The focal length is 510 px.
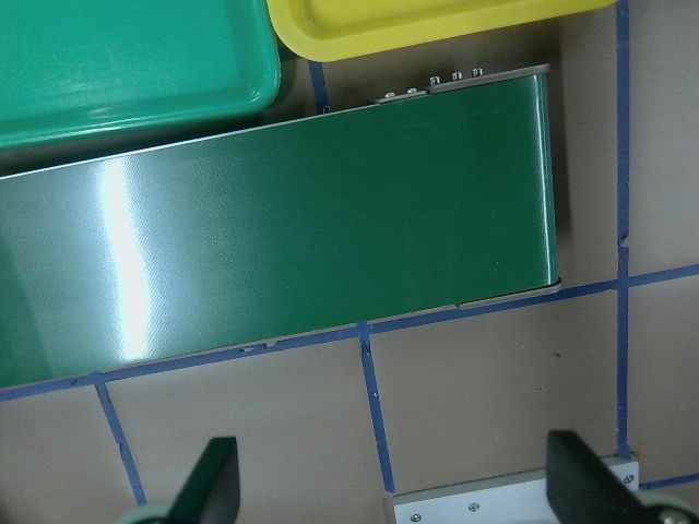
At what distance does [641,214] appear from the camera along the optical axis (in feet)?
1.430

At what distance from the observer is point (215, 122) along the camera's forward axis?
1.268 ft

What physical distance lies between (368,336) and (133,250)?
0.211 metres

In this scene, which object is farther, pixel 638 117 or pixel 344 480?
pixel 344 480

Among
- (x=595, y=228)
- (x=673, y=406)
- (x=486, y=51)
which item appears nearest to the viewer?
(x=486, y=51)

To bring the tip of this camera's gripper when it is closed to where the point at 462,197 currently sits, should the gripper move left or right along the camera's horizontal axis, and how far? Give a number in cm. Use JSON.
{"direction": "right", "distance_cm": 6.5}

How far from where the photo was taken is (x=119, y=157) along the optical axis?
1.096ft

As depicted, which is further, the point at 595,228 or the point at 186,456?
the point at 186,456

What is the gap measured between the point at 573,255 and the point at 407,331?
0.160 meters

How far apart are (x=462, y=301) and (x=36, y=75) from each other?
357 millimetres

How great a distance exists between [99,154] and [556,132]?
36.4cm

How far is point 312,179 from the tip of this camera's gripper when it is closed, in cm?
21.9

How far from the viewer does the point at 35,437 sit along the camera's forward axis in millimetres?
473

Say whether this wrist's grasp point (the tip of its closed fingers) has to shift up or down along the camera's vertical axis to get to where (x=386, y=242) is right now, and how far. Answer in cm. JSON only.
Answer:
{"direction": "up", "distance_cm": 7.3}

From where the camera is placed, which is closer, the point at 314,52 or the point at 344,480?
the point at 314,52

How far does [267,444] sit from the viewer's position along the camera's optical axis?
490 mm

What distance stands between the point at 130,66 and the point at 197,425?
0.317 m

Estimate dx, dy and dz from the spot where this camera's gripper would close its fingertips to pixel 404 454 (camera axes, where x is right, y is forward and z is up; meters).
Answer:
(0.041, 0.342, -0.131)

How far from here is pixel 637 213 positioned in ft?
1.428

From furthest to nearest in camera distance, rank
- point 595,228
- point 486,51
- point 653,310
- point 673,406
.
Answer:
point 673,406 → point 653,310 → point 595,228 → point 486,51

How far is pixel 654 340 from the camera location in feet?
1.565

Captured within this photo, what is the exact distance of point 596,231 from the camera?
0.439 metres

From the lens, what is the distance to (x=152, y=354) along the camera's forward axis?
1.233 ft

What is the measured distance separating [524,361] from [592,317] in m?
0.074

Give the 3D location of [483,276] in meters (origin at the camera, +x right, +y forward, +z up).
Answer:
(0.096, 0.369, -0.009)

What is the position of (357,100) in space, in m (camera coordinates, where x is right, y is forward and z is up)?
(0.005, 0.394, 0.127)

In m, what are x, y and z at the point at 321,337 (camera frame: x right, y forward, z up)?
(-0.026, 0.456, -0.066)
